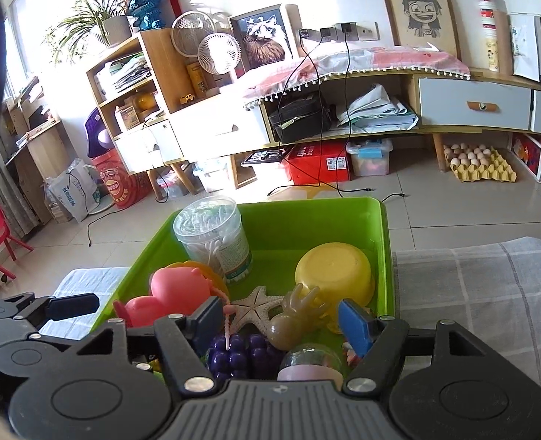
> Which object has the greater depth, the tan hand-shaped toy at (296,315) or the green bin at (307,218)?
The green bin.
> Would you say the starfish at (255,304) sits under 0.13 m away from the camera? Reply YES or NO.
NO.
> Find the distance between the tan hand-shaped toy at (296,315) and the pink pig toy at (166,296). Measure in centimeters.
~10.7 cm.
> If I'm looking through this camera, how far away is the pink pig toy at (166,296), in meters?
~0.213 m.
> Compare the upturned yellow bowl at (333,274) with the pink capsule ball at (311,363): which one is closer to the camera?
The pink capsule ball.
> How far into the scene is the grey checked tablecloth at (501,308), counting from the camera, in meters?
~0.181 m.
